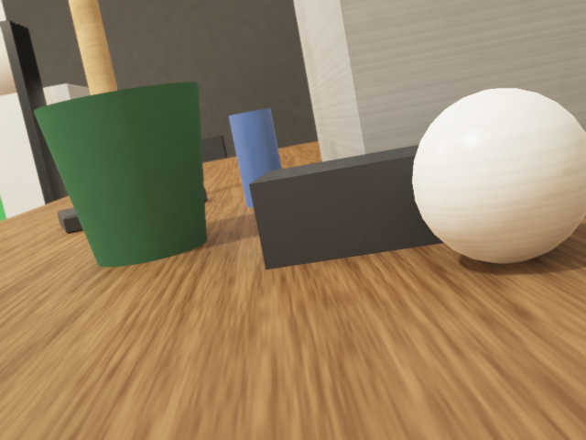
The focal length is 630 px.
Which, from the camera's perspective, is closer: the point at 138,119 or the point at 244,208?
the point at 138,119

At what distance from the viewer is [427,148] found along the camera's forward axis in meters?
0.198

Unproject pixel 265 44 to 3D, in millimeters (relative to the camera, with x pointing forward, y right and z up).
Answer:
(3606, -156, 1010)

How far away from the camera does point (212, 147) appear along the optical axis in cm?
238.3

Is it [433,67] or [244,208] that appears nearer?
[433,67]

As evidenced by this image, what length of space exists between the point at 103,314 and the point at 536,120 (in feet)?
0.547

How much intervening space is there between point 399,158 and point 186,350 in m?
0.116

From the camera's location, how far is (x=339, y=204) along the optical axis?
0.253 metres

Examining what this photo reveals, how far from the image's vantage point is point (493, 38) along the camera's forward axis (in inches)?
11.71

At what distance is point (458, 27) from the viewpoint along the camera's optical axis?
296 millimetres

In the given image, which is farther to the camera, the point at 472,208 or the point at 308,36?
the point at 308,36

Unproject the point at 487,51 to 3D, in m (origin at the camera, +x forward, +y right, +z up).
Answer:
(0.298, 0.093, 0.080)

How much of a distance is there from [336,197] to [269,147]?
218mm

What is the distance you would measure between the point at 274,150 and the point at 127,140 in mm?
171

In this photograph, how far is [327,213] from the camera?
255 millimetres

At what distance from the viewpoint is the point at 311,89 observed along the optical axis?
56.3 centimetres

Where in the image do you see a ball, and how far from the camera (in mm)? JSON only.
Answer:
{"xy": [502, 175], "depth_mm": 179}

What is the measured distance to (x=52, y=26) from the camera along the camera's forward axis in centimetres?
461.9
